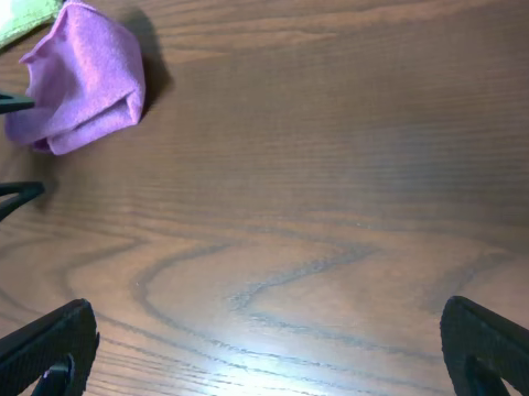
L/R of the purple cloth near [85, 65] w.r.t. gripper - left
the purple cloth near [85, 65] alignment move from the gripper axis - 0.169m to the left / 0.045m up
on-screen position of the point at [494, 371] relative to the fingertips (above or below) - below
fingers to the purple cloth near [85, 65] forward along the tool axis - 0.283m
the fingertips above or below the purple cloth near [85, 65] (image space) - below
